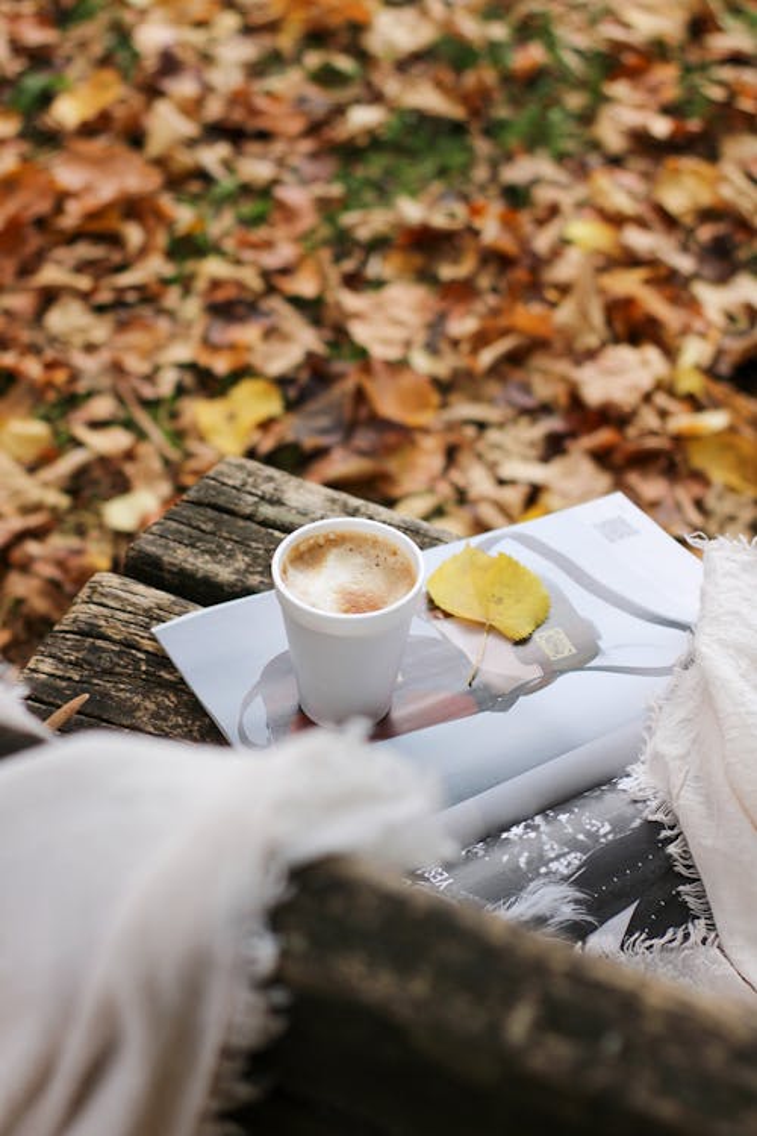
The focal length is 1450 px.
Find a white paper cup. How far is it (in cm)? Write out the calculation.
Location: (347, 641)
Edges: (342, 721), (352, 517)
Span in pixels = √((352 - 342)² + (721 - 517)²) = 204 px
True span ≈ 10.1 cm
Distance from the camera = focal length · true span / span in pixels = 1450 · 10.1 / 204 = 71.8 cm
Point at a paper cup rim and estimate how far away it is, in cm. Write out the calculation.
Location: (345, 527)
Edges: (271, 564), (424, 568)
Span in pixels = √((424 - 271)² + (568 - 564)²) = 153 px
True span ≈ 7.8 cm
Distance from the camera = focal length · true span / span in pixels = 1450 · 7.8 / 153 = 73.9 cm
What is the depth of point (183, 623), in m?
0.79
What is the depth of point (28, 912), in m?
0.48
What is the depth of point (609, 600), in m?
0.82
